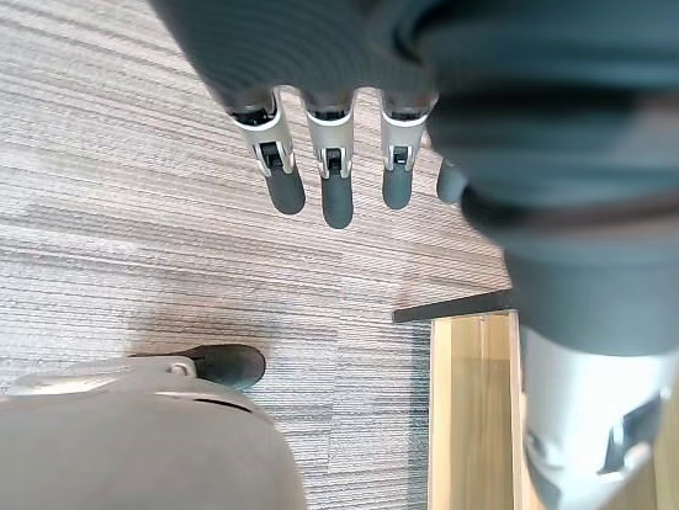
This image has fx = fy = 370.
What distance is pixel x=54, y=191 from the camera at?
Depth: 52.7 cm.
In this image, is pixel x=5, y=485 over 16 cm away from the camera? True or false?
false
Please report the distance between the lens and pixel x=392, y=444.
Close to 61.5 cm.
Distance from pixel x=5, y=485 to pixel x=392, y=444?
Roughly 60.9 cm.
